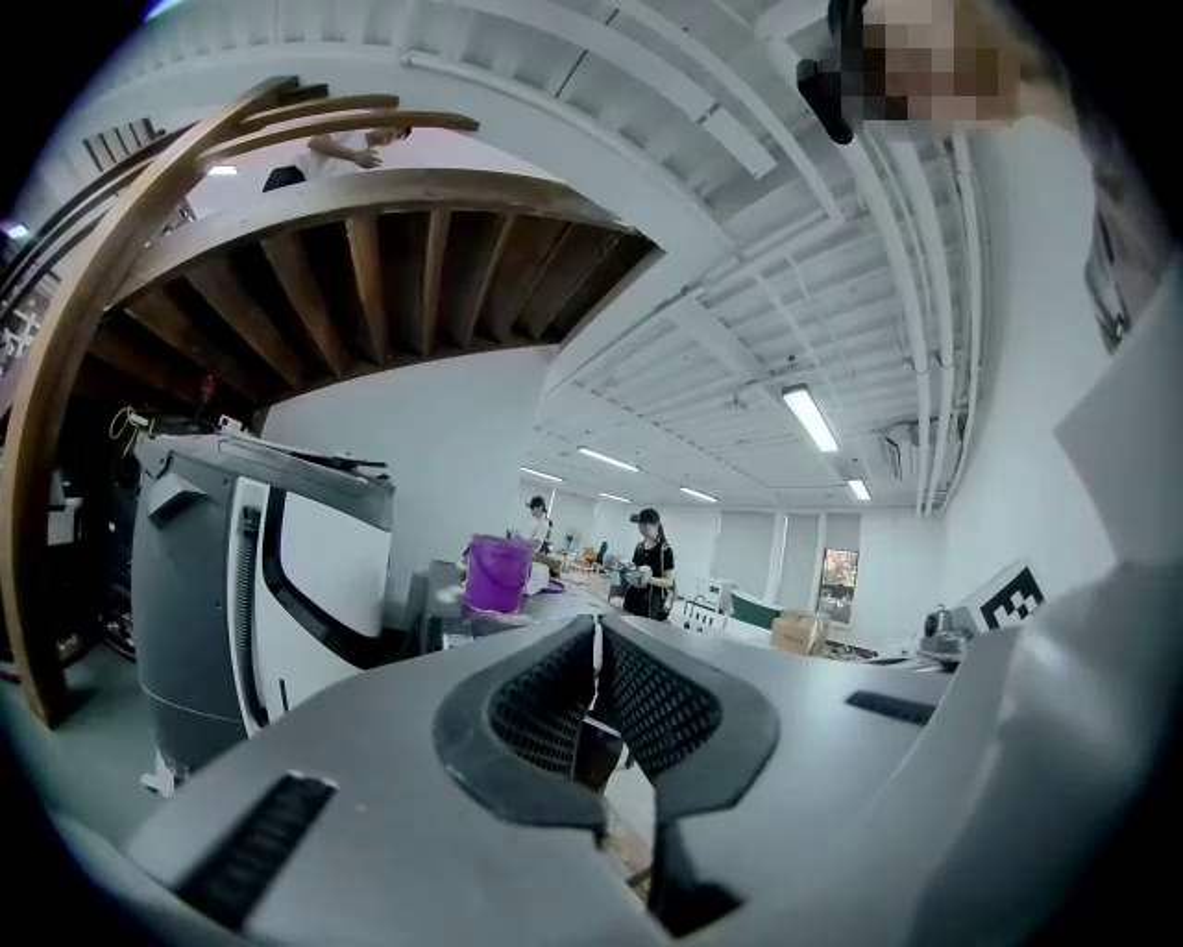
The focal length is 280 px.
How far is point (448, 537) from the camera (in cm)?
175.7
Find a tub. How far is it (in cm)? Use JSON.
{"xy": [496, 572], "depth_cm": 60.5}
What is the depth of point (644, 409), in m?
3.306
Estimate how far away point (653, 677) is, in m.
0.072
